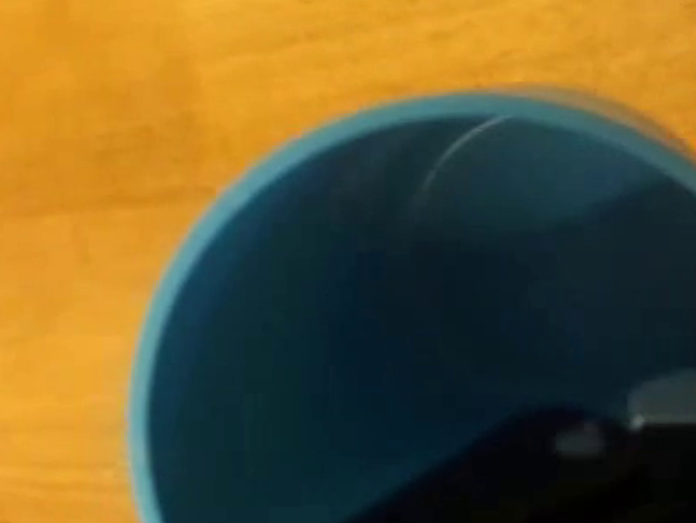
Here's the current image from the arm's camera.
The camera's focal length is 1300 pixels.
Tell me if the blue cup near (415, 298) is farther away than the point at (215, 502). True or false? true
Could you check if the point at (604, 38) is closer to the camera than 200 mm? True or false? false
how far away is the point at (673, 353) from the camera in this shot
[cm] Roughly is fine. Somewhere near 21 cm.
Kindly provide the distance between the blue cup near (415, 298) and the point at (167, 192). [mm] Roughly 251 mm.
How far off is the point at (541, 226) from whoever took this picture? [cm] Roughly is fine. Approximately 20 cm.
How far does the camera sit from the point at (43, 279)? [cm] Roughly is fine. Somewhere near 49 cm.
